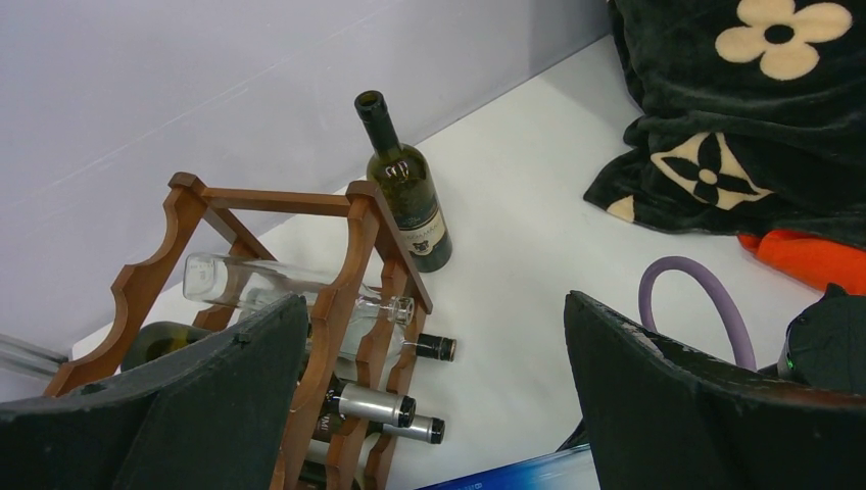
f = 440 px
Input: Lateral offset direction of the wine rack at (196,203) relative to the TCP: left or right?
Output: Left
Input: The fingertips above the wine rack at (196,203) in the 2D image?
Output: No
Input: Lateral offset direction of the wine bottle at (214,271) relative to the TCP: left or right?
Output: Left
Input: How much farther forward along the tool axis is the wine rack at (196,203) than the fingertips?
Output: 0.250 m
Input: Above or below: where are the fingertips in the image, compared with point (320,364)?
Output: Above
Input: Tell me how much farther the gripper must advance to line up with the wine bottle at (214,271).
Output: 0.212 m
